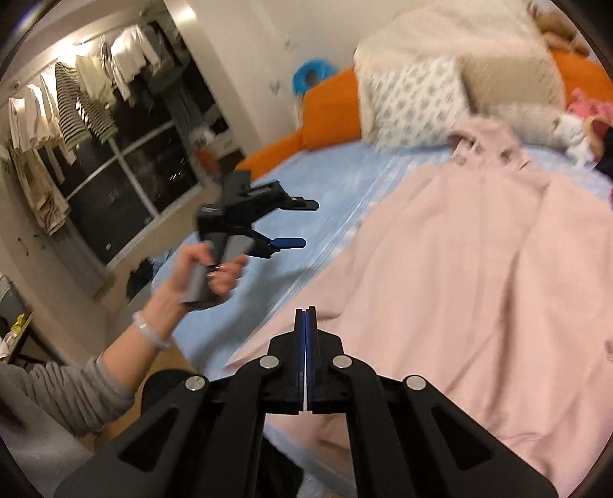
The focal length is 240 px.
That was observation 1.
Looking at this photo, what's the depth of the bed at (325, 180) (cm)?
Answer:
It's 87.4 cm away.
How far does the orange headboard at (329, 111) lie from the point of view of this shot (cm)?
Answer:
Close to 107.5 cm.
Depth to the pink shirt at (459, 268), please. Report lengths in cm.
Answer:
Around 29.9 cm.
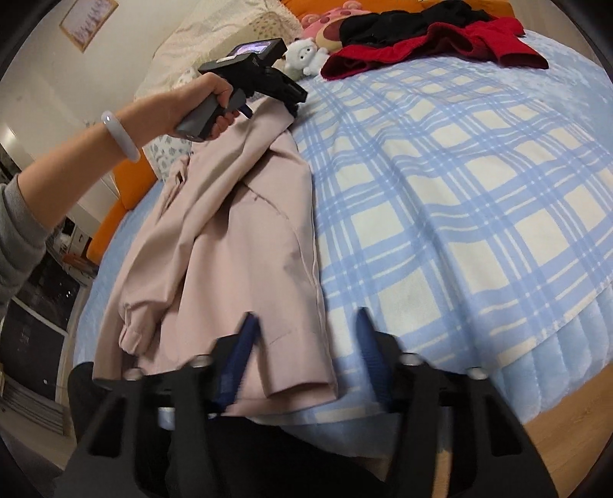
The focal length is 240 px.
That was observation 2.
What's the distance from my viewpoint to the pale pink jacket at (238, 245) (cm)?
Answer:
About 20.0 cm.
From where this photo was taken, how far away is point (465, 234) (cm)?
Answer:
The depth is 11.0 cm.
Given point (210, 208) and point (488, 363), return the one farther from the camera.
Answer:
Point (210, 208) is the more distant one.
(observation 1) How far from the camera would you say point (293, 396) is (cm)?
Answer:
Approximately 7.0 cm.
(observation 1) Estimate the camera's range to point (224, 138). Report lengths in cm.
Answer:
The camera is 175.6 cm from point (224, 138).
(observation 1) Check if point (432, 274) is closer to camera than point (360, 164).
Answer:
Yes.
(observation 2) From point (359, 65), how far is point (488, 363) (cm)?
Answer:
approx 52.1 cm
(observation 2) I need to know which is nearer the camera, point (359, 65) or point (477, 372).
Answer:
Point (477, 372) is nearer.
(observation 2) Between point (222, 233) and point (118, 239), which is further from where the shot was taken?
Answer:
My answer is point (118, 239).
